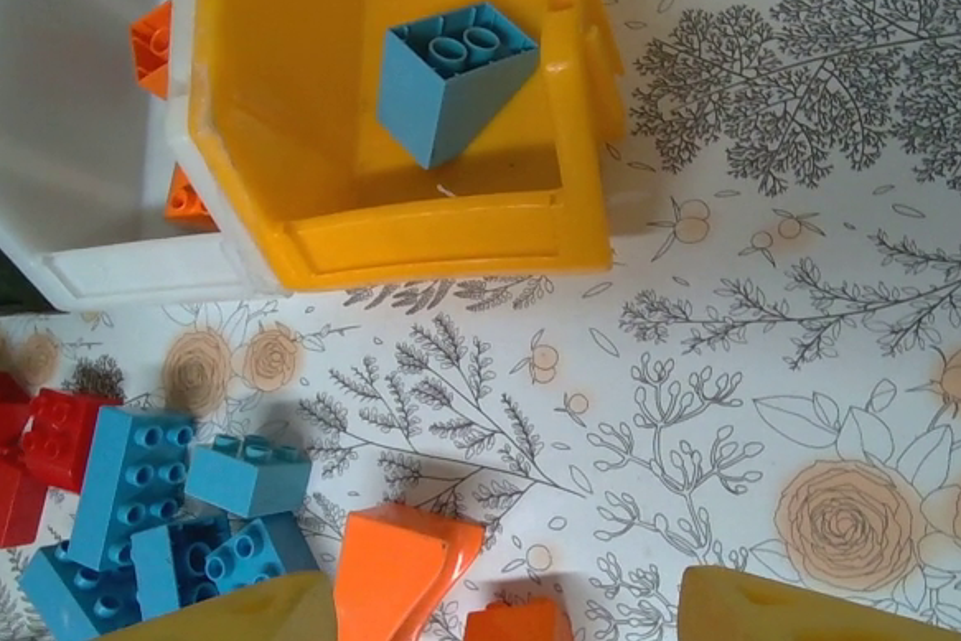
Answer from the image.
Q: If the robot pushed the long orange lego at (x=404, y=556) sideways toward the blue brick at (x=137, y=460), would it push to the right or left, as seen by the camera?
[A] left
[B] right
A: A
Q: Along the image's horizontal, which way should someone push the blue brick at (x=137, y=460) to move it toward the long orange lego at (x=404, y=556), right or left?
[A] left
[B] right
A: B
